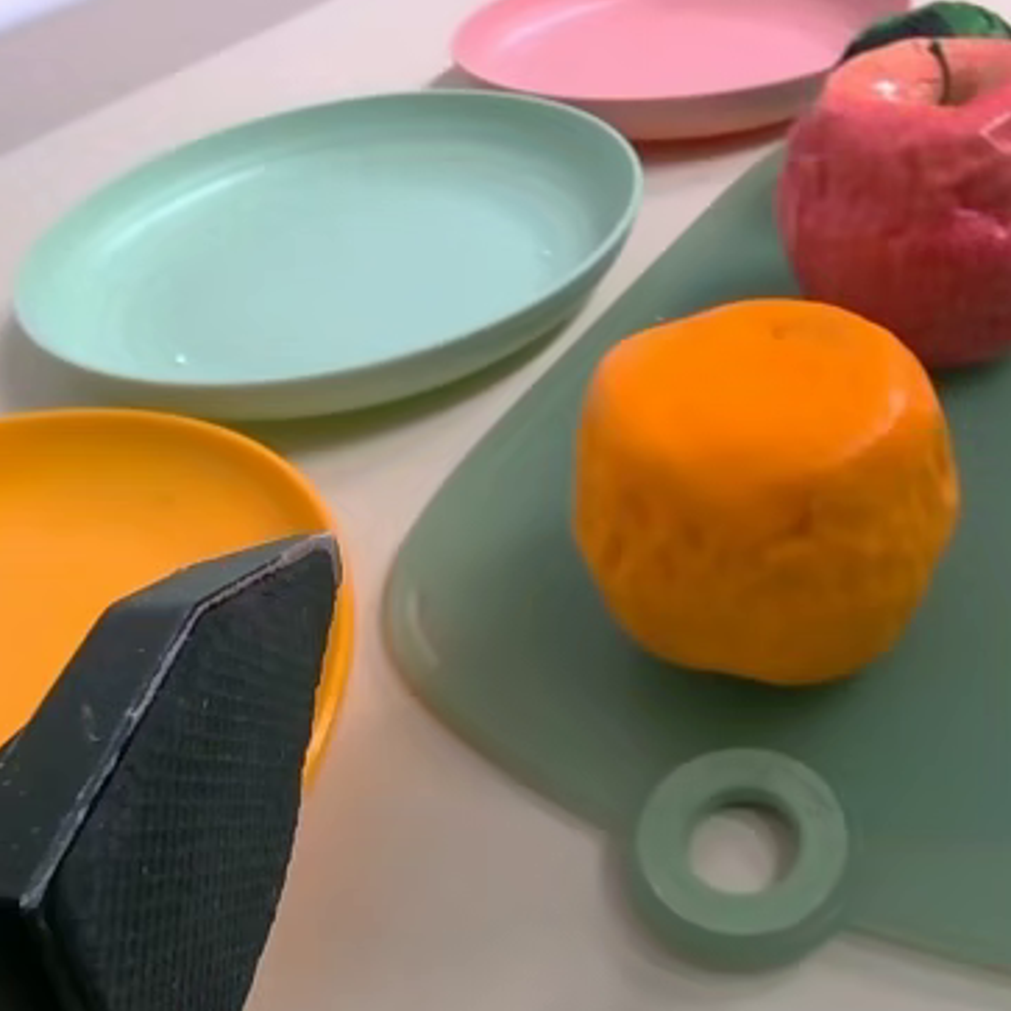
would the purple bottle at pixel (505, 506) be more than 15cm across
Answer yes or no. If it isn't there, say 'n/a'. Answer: n/a
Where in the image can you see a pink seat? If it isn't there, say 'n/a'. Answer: n/a
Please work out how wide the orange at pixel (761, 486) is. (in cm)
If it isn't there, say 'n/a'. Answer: ~6.7cm.
